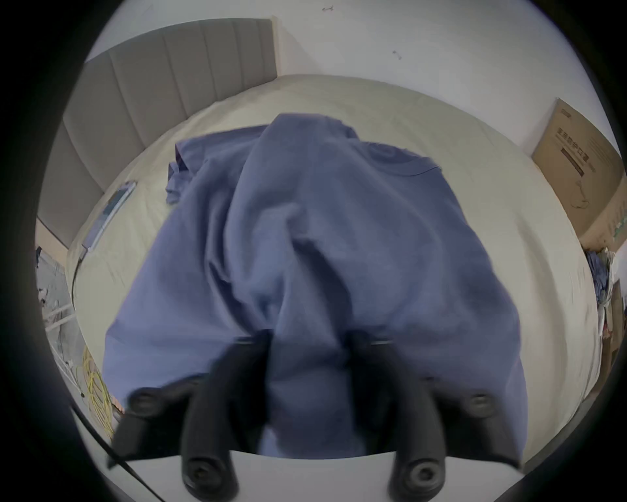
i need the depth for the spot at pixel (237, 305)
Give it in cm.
I'd estimate 13.9 cm.
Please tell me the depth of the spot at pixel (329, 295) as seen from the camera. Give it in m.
About 0.139 m.
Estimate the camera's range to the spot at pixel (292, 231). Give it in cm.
It's roughly 14.7 cm from the lens.
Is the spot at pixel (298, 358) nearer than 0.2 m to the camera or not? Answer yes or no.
yes
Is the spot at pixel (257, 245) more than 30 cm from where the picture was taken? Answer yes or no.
no
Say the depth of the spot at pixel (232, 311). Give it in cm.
About 13.6 cm.
